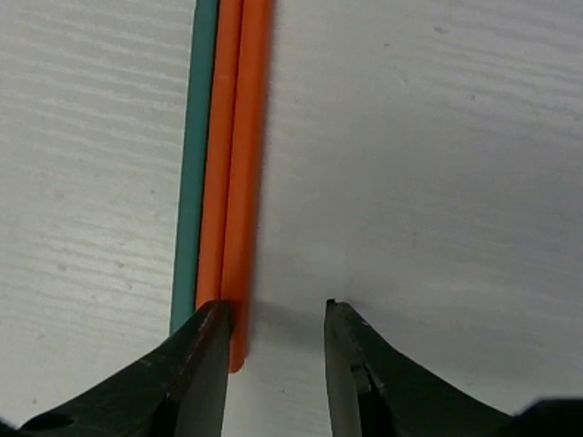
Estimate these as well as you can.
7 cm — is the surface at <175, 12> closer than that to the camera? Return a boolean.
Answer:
False
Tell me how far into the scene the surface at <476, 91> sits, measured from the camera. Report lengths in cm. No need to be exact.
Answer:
I'd estimate 13 cm.
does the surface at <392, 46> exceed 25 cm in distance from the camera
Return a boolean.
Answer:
False
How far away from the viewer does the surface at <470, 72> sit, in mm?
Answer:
That's 131 mm.
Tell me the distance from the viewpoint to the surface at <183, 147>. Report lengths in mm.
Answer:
Looks like 142 mm.
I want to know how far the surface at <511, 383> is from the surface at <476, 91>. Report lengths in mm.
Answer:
Estimated: 76 mm.
